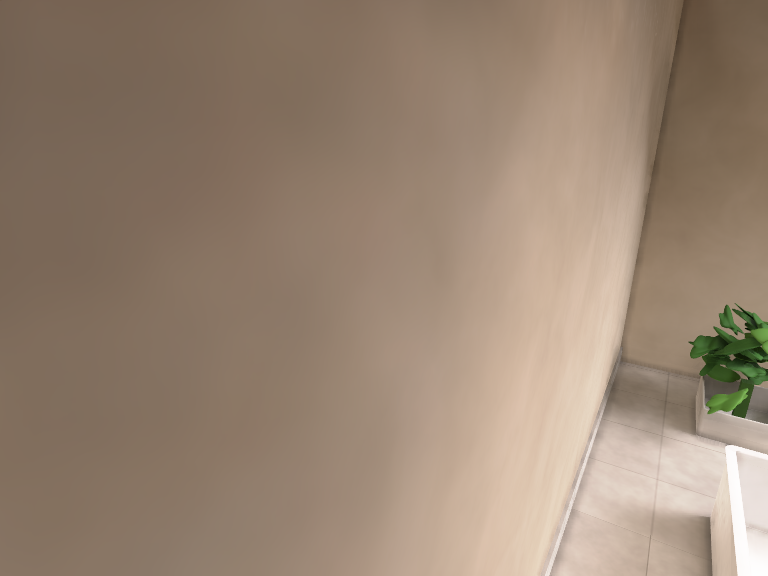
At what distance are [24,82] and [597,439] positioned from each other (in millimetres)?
3127

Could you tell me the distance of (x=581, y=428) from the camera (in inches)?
87.41

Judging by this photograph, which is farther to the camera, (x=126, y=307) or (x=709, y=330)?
(x=709, y=330)

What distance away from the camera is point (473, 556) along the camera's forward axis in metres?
0.879

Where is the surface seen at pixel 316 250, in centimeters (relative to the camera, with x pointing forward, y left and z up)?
(33.6, 4.6, 2.6)

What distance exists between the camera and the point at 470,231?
0.582 metres

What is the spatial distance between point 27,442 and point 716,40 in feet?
12.878

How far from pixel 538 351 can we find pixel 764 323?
236.3 centimetres

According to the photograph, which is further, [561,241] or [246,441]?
[561,241]

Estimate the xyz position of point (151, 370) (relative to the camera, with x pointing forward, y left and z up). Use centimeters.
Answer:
(24.1, 11.4, -4.1)

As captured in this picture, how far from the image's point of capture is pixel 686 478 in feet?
8.263

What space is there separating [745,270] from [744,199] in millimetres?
470

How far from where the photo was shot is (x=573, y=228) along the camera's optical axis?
3.814 ft

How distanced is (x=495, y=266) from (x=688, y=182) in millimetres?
3285

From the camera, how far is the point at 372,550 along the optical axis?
50.1cm

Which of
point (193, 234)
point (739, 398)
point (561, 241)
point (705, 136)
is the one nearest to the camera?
point (193, 234)

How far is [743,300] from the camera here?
3297mm

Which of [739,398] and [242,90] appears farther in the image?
[739,398]

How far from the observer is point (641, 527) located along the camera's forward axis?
2.197 m

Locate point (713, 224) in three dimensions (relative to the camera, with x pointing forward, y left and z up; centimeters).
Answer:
(327.7, -220.5, 42.5)

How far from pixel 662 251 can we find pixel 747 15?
1488mm

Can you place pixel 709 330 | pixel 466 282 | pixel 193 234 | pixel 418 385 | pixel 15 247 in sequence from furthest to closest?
pixel 709 330 > pixel 466 282 > pixel 418 385 > pixel 193 234 > pixel 15 247

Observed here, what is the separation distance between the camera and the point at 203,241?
254mm
